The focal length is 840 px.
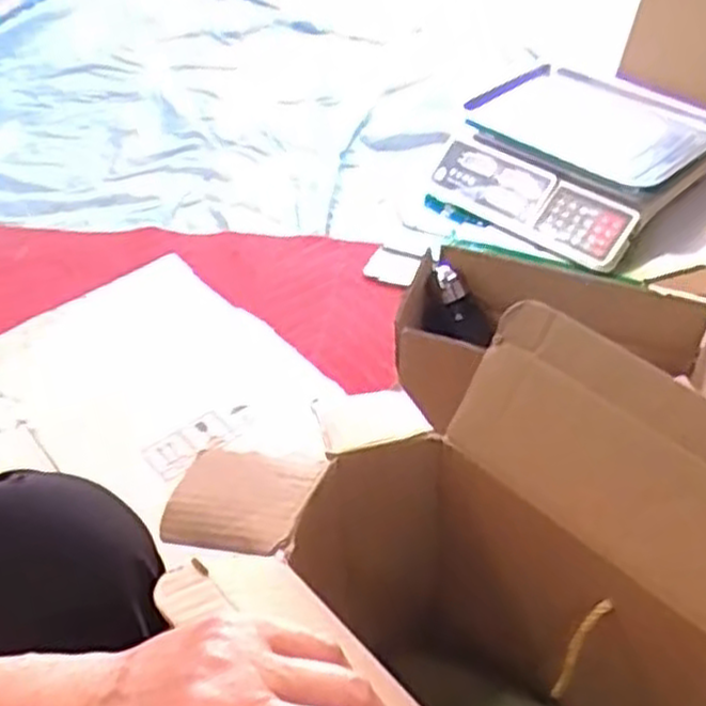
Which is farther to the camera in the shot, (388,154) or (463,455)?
(388,154)

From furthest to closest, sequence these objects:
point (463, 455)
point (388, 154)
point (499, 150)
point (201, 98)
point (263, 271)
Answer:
point (201, 98) > point (388, 154) > point (499, 150) > point (263, 271) > point (463, 455)

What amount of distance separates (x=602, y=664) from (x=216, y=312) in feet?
2.396

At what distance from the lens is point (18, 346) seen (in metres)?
1.080

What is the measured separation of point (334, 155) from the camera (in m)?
1.435

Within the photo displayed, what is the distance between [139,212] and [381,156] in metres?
0.418

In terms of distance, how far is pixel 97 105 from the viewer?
1637 mm

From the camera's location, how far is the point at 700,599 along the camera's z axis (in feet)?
1.267

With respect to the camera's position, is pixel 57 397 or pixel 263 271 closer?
pixel 57 397

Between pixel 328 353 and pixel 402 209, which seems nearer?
pixel 328 353

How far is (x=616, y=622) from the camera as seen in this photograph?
1.429ft

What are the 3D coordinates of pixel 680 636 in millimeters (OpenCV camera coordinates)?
(155, 134, 399)

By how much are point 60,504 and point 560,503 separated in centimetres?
24.2

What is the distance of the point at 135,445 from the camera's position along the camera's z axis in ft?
3.218

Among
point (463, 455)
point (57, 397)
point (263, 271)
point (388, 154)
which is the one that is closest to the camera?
point (463, 455)

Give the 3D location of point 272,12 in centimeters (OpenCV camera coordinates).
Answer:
(-20.7, -88.1, 214.4)

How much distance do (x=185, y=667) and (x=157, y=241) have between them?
104.2 centimetres

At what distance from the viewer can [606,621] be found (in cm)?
44.1

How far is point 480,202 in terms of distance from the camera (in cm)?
127.0

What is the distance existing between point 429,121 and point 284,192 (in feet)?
1.221

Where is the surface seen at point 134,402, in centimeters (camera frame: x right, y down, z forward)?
(-26.6, 5.9, 101.4)

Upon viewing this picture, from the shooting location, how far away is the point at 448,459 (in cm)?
46.2

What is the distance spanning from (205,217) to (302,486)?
96.0 cm
